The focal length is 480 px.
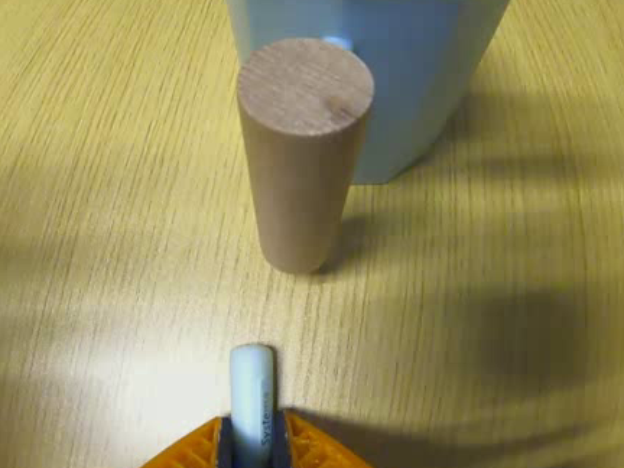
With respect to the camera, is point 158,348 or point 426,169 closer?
point 158,348

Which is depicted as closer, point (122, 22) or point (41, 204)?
point (41, 204)

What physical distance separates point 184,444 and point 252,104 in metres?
0.10

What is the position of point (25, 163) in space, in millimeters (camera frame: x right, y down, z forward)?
(-121, -35, 169)

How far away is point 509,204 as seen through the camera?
0.17m

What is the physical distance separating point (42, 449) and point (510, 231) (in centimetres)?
19.5

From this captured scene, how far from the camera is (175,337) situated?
0.483 feet

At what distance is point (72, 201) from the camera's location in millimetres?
163

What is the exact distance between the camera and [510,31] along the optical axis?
7.92 inches

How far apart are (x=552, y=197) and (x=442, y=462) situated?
0.392 feet

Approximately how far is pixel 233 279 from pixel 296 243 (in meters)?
0.05

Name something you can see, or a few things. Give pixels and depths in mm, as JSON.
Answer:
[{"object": "toothbrush", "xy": [252, 390], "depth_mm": 135}]

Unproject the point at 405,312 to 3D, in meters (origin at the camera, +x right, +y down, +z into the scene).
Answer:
(0.032, 0.030, 0.152)

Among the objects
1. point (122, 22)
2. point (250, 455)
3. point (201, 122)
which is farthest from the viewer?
point (122, 22)

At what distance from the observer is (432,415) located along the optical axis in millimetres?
141

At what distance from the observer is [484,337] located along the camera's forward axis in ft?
0.49

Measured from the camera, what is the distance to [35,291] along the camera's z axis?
0.15 meters

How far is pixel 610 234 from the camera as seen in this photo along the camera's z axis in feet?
0.54
